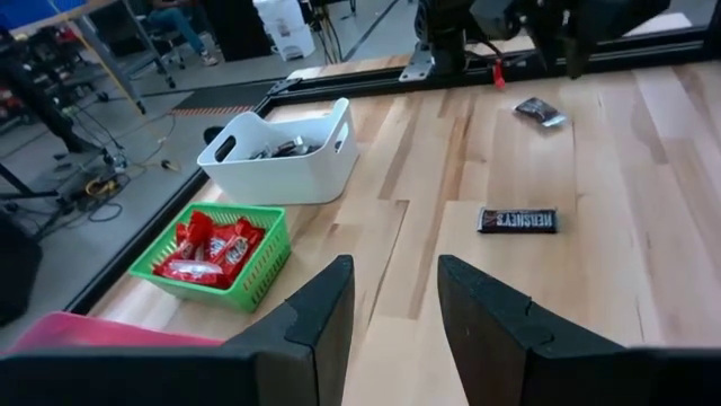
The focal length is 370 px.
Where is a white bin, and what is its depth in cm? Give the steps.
Position in the image: (304, 179)
Endpoints: (204, 169), (356, 147)
Size in the image = sqrt((356 - 204)^2 + (169 - 147)^2) = 154 px
Actual size ≈ 20.3 cm
Distance = focal length * actual size / size in the image = 370 * 20.3 / 154 = 48.8 cm
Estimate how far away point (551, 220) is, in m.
0.35
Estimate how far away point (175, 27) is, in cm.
478.1
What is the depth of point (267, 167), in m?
0.45
